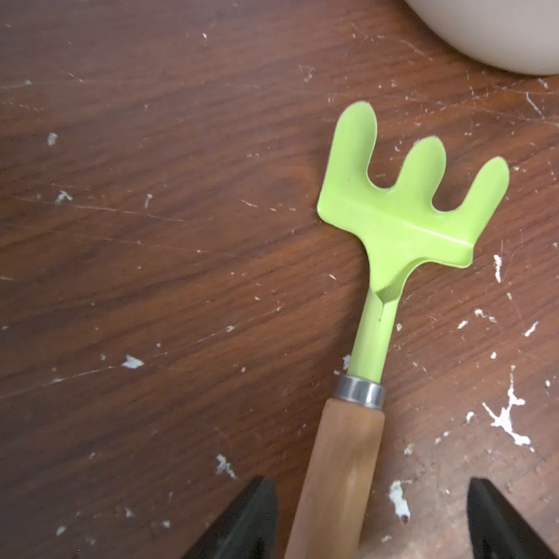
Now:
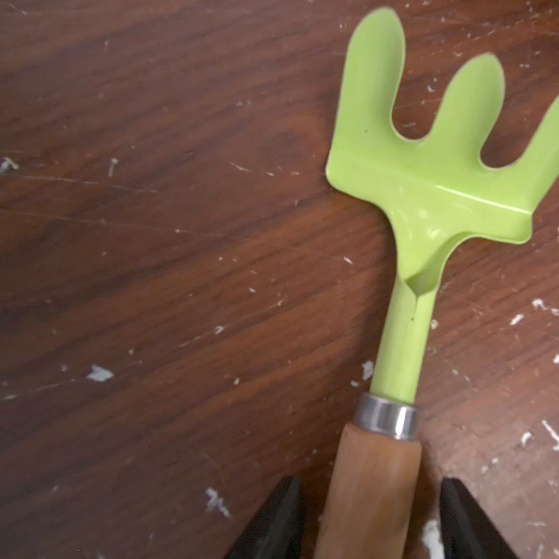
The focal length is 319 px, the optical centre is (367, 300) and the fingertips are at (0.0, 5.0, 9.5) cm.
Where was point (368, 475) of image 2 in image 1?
[343, 433]
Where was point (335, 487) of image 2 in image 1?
[318, 444]
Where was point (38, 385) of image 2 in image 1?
[81, 371]
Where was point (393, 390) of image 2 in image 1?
[365, 372]
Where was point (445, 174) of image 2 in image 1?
[407, 214]
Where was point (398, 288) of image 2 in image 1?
[370, 298]
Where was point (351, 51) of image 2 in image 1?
[338, 128]
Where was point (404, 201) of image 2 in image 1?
[377, 233]
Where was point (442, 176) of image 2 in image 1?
[405, 215]
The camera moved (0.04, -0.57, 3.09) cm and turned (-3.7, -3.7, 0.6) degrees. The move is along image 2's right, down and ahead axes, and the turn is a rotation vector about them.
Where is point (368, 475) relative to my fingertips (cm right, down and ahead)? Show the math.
Same point in image 1: (343, 433)
Lens distortion: small
Corrected for the turn = (343, 433) rotated by (3.7, 3.7, -0.6) degrees = (365, 409)
Parallax in y = 409 - 475 = -66 px
Pixels from centre = 409 - 300 = 109 px
Depth = (focal length * move down - pixels from centre * move ahead) / parallax = (319 * (-0.57) - 109 * 3.09) / (-66) = (-181.83 - 336.81) / (-66) = -518.64 / (-66) = 7.9 cm
Right of the camera ≈ 0.0 cm
Down from the camera ≈ 4.0 cm
Offset = (right, down, depth) - fingertips = (0.0, 4.0, 7.9) - (0.0, 5.0, 9.5) = (0.0, -1.0, -1.6) cm
Is that point where the fingertips would close? maybe
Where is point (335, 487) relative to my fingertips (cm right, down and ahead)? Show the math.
Same point in image 1: (318, 444)
Lens distortion: small
Corrected for the turn = (318, 444) rotated by (3.7, 3.7, -0.6) degrees = (341, 419)
Parallax in y = 419 - 487 = -68 px
Pixels from centre = 419 - 300 = 119 px
Depth = (focal length * move down - pixels from centre * move ahead) / parallax = (319 * (-0.57) - 119 * 3.09) / (-68) = (-181.83 - 367.71) / (-68) = -549.54 / (-68) = 8.1 cm
Right of the camera ≈ -0.8 cm
Down from the camera ≈ 4.4 cm
Offset = (right, down, depth) - fingertips = (-0.8, 4.4, 8.1) - (0.0, 5.0, 9.5) = (-0.8, -0.6, -1.4) cm
Is that point where the fingertips would close? maybe
